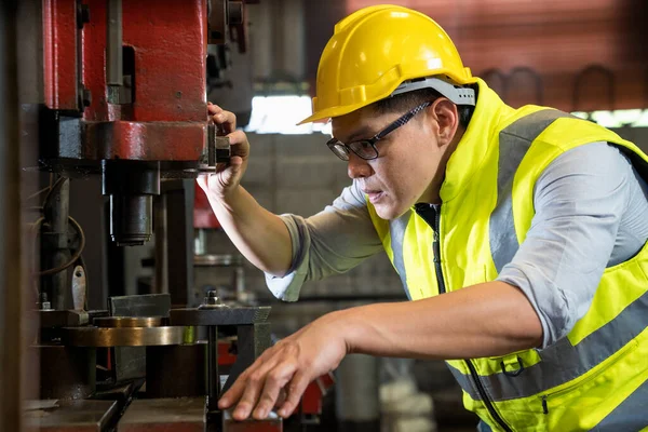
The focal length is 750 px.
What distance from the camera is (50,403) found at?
111 centimetres

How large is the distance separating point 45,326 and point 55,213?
1.81ft

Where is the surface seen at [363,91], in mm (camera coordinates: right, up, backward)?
(81, 255, -1533)

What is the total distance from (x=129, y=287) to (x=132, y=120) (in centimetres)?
224

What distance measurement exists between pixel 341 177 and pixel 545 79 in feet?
5.55

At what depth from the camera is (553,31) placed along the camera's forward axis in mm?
5562

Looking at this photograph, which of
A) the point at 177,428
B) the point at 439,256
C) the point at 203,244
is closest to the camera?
the point at 177,428

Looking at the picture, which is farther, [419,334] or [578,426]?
[578,426]

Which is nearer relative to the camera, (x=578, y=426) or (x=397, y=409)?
(x=578, y=426)

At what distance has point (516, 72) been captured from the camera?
219 inches

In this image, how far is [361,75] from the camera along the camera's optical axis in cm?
156

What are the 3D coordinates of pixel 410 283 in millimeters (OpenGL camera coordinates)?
(203, -157, -1748)

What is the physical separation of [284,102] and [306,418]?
2698 mm

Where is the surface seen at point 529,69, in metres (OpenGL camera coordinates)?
(1.53, 1.09, -5.58)

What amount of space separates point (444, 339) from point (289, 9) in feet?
16.0

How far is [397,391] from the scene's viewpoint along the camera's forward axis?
205 inches

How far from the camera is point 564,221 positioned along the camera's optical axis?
47.4 inches

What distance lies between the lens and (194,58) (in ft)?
3.62

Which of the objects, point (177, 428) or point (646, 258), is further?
point (646, 258)

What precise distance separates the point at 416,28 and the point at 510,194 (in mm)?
427

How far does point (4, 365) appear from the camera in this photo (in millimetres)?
506

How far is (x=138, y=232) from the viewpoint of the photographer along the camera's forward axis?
4.00 feet

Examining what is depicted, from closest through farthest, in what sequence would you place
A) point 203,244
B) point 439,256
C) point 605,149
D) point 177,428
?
point 177,428 → point 605,149 → point 439,256 → point 203,244
